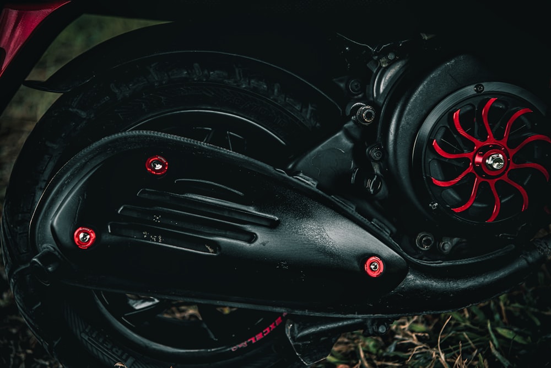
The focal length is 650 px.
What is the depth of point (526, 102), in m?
0.808
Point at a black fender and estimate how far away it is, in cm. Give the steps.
Pixel: (213, 37)
Opposite edges: (26, 81), (334, 48)
Span in the image = √((334 − 26)² + (81 − 48)²) = 310 px
True span ≈ 40.0 cm
Depth = focal length × true span / span in the image = 650 × 40.0 / 310 = 83.9 cm
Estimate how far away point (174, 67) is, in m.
0.827
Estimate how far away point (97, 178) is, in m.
0.770
